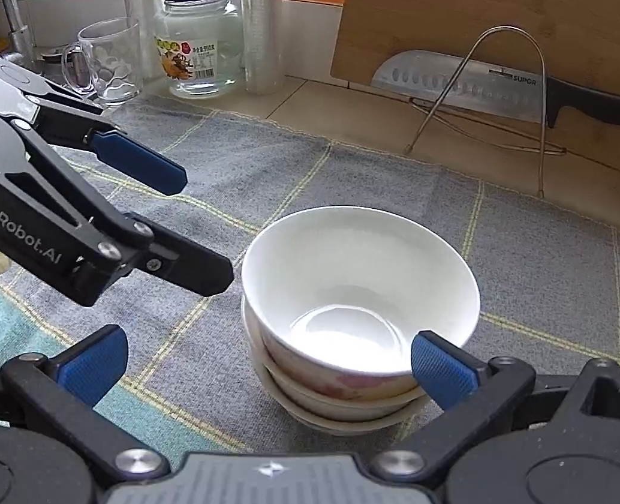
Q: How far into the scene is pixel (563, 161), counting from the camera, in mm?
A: 448 millimeters
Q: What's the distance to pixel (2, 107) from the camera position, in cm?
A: 12.7 centimeters
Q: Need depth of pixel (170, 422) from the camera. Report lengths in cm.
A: 23.8 centimeters
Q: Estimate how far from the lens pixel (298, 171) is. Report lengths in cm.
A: 40.7 centimeters
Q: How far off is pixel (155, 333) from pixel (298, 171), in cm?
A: 20.2 centimeters
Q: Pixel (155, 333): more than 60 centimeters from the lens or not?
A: no
